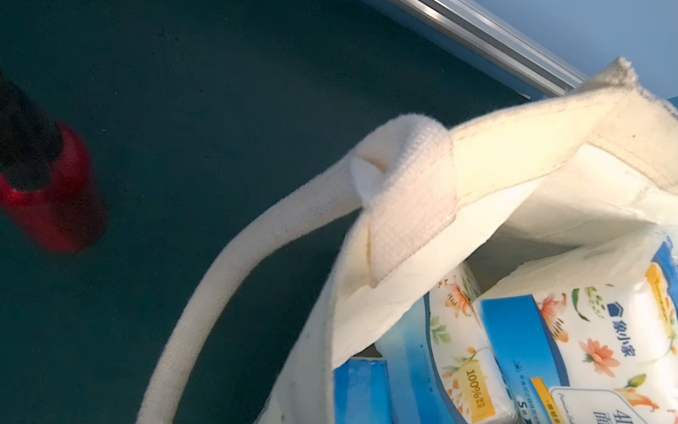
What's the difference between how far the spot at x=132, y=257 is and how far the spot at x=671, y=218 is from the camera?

141 millimeters

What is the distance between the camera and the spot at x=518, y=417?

212 millimeters

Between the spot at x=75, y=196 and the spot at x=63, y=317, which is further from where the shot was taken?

the spot at x=63, y=317

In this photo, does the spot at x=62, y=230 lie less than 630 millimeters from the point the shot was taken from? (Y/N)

Y

